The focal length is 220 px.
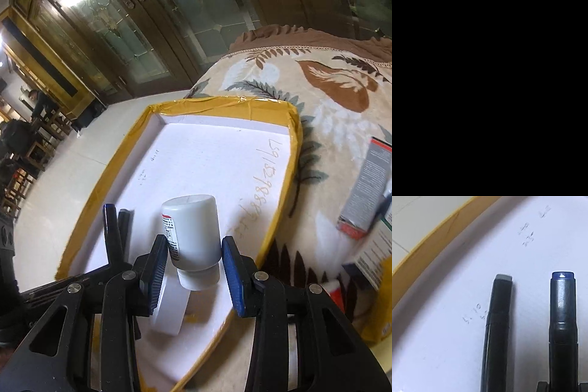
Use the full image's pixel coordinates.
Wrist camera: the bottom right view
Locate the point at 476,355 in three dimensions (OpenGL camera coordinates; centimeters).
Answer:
(-0.9, -3.8, -13.6)

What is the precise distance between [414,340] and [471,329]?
1.51 inches

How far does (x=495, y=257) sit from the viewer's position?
168 millimetres

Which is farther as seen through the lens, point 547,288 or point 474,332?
point 547,288

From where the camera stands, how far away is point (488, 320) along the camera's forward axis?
133 millimetres

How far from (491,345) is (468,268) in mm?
61

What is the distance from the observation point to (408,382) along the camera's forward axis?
123mm

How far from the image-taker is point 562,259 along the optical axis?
0.581 ft

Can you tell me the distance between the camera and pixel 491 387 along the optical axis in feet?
0.378

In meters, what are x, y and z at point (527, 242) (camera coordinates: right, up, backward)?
(0.029, 0.042, -0.178)

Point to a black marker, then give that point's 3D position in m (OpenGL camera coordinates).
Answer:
(497,346), at (0.004, -0.030, -0.125)

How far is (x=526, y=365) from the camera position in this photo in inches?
5.39

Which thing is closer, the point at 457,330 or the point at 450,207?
the point at 457,330

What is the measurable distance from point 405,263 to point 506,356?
3.07 inches

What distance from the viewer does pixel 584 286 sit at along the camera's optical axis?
169mm

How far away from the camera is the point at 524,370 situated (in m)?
0.135

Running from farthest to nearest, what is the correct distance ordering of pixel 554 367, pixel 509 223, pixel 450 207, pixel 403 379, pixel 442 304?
pixel 450 207
pixel 509 223
pixel 442 304
pixel 403 379
pixel 554 367

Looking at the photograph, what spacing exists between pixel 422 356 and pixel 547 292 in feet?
0.324
